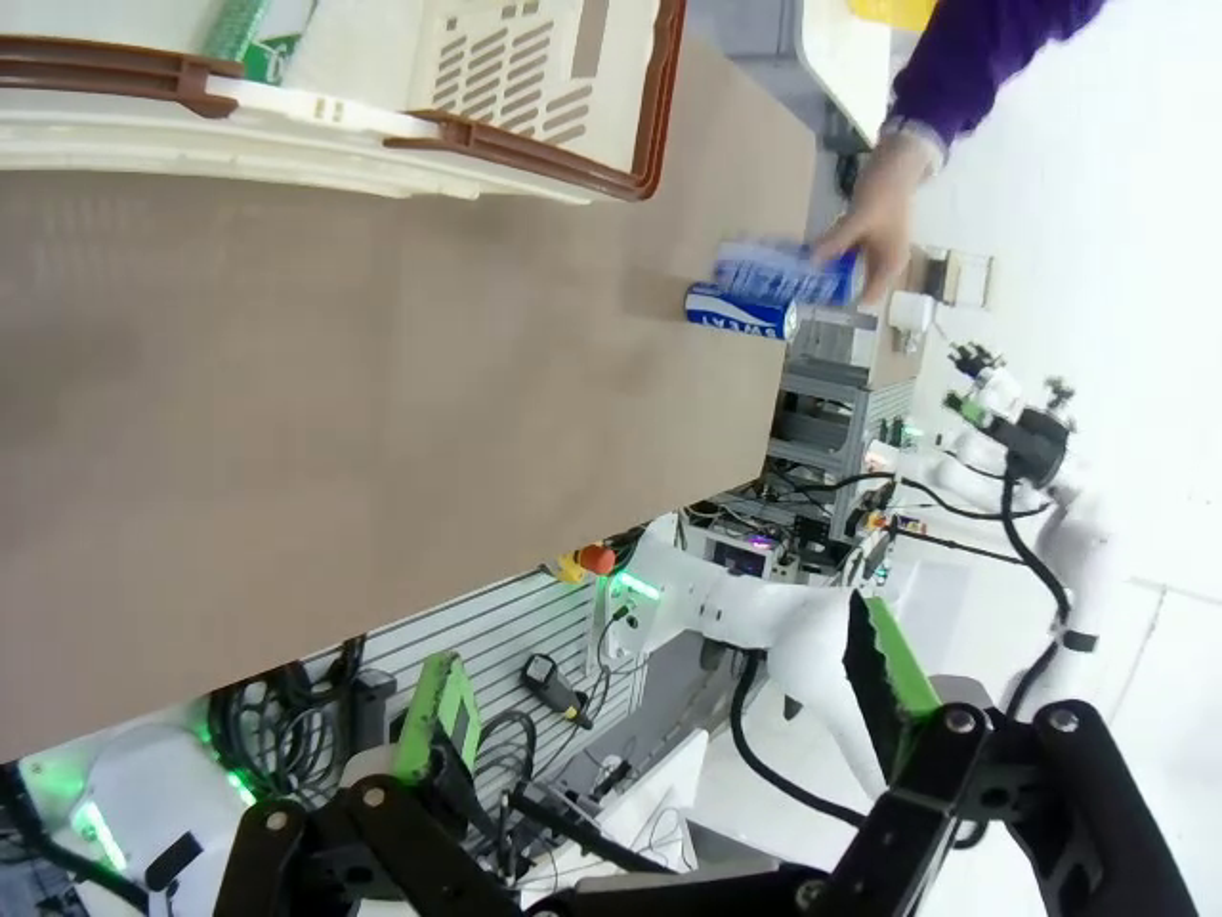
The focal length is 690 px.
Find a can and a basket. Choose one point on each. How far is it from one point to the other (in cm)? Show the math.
Can: pixel (711, 306), depth: about 79.3 cm
Basket: pixel (478, 85), depth: about 38.2 cm
Offset across the image: about 20.5 cm
Depth offset = 79.3 - 38.2 = 41.1 cm
Total distance = sqrt(offset across the image^2 + depth offset^2) = sqrt(20.5^2 + 41.1^2) = 45.9 cm
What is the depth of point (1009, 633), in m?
3.841
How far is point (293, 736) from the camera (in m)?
0.610
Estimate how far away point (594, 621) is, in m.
1.085
